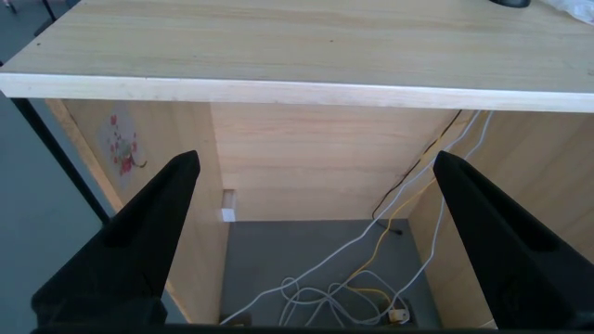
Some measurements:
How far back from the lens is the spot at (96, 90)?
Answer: 24 centimetres
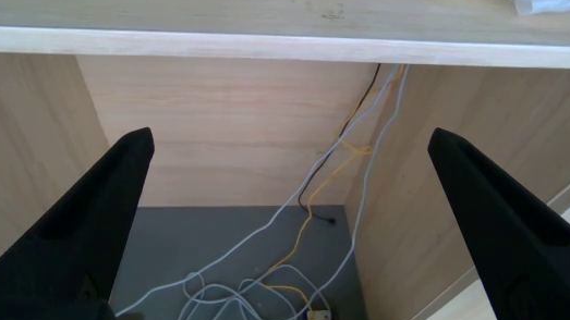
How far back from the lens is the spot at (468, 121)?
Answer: 63 centimetres
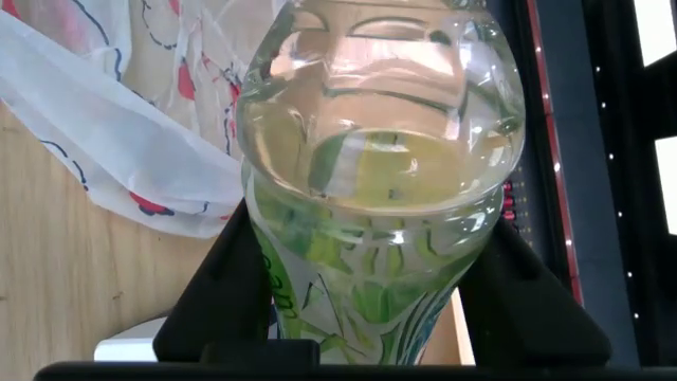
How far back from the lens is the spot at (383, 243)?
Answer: 7 centimetres
